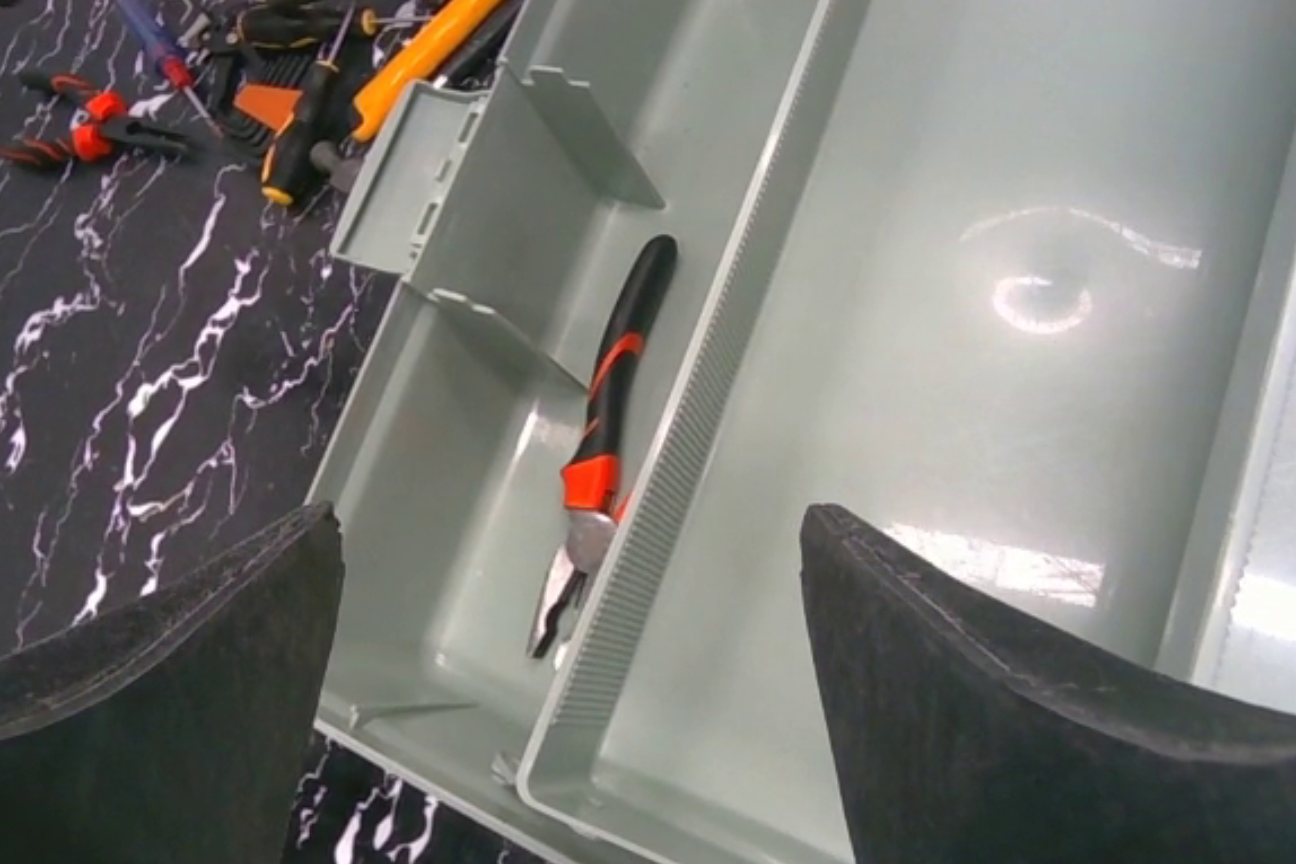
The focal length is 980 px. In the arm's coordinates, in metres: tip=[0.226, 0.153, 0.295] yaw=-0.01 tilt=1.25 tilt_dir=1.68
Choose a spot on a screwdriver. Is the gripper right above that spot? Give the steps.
Screwdriver: pixel (287, 172)
Going straight down, the gripper lands at: (737, 633)
Offset right in the picture ≈ -0.252 m
Offset up in the picture ≈ 0.272 m
Picture right, in the arm's axes = (cos(yaw), sin(yaw)) = (cos(-0.01), sin(-0.01)) = (1.000, -0.010)
Picture up, in the arm's axes = (-sin(yaw), cos(yaw)) = (0.010, 1.000)
Move = offset right × picture right + offset up × picture up = -0.252 × (1.000, -0.010) + 0.272 × (0.010, 1.000) = (-0.249, 0.275) m
New position = tip + move = (0.226, 0.153) + (-0.249, 0.275) = (-0.023, 0.428) m
Distance to move = √((-0.249)² + 0.275²) = 0.371 m
Lined up (within 0.02 m)? 0.371 ≥ 0.02, so no
